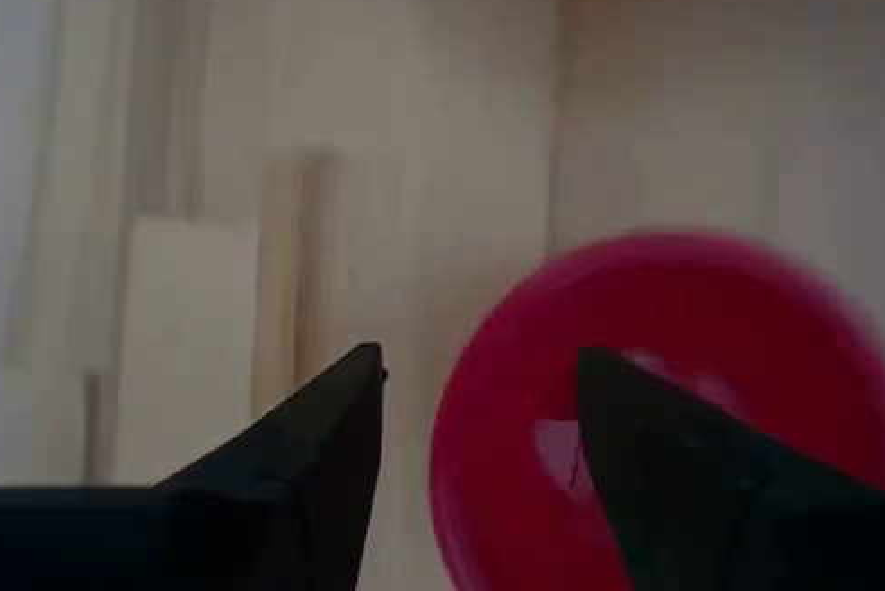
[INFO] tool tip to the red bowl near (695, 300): 0.084 meters
